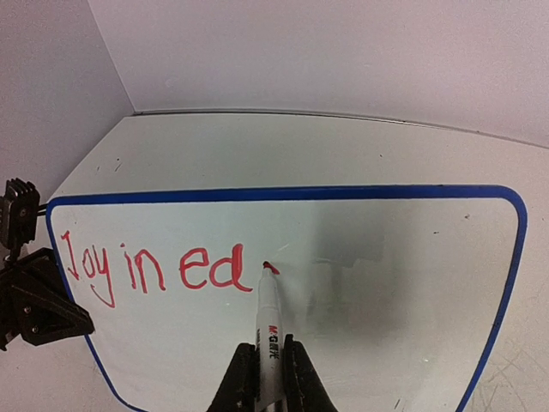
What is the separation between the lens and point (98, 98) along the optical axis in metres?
0.640

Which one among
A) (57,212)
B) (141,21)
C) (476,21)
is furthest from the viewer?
(141,21)

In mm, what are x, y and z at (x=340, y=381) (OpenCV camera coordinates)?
(45, 108, 158)

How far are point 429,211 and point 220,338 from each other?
136 millimetres

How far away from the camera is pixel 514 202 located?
109 mm

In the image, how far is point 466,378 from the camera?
5.49 inches

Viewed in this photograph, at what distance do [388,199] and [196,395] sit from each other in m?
0.198

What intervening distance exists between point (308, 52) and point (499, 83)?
0.352m

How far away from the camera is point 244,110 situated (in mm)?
638

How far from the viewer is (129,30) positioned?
22.00 inches

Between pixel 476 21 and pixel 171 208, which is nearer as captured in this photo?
pixel 171 208

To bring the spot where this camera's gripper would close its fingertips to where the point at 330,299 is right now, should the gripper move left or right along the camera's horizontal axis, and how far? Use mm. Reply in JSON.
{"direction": "right", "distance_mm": 29}

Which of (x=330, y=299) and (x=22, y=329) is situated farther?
(x=22, y=329)

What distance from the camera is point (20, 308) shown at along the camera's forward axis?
175 millimetres

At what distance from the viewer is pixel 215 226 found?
0.144m

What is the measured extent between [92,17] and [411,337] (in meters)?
0.859

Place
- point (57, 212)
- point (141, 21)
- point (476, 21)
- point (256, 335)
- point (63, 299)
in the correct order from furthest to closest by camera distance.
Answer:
1. point (141, 21)
2. point (476, 21)
3. point (63, 299)
4. point (57, 212)
5. point (256, 335)

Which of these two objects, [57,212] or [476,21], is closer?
[57,212]

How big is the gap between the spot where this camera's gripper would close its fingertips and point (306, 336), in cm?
6.5

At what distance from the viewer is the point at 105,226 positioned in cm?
16.1

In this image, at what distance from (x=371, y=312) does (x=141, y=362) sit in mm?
175

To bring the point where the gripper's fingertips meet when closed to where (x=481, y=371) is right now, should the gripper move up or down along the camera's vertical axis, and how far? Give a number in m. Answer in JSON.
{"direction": "down", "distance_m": 0.053}

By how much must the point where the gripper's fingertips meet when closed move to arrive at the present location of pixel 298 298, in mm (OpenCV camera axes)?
(13, -5, 53)

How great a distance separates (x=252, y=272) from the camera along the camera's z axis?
148 mm

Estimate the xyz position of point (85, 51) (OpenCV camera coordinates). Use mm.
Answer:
(-451, -384, 563)

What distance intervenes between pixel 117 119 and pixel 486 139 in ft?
2.824

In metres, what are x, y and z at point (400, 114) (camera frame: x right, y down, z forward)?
(0.251, -0.177, 0.507)
